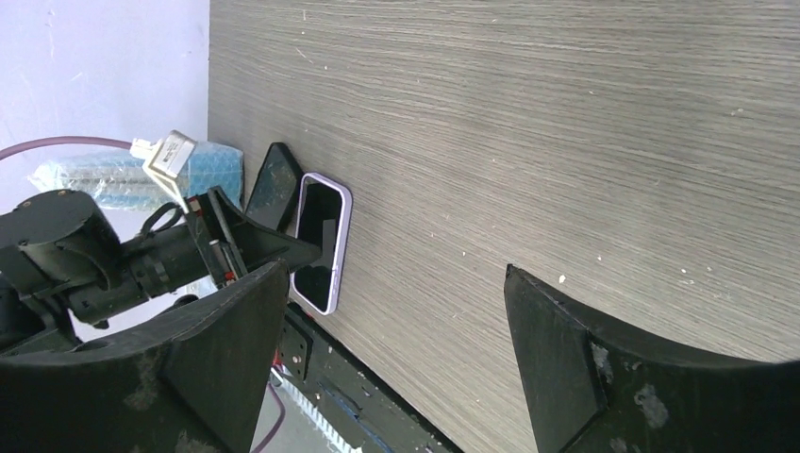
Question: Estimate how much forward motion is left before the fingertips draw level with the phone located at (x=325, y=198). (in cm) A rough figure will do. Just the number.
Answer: 22

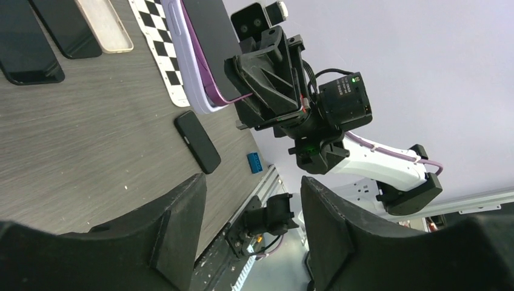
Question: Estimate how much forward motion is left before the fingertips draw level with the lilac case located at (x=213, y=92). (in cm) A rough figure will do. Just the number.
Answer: 5

